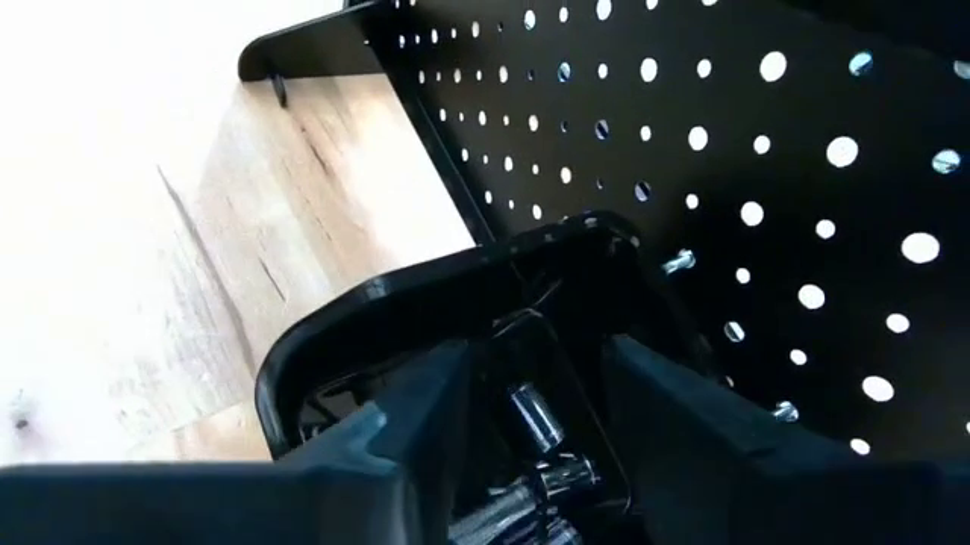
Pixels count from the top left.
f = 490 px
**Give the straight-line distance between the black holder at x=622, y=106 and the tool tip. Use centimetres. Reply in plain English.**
Straight-line range from the fingertips to the black holder at x=622, y=106: 8.8 cm.

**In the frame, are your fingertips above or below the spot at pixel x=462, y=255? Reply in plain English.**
The fingertips appear below the spot at pixel x=462, y=255 in the frame.

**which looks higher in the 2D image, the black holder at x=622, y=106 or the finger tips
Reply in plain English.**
In the 2D image, the black holder at x=622, y=106 appears higher than the finger tips.

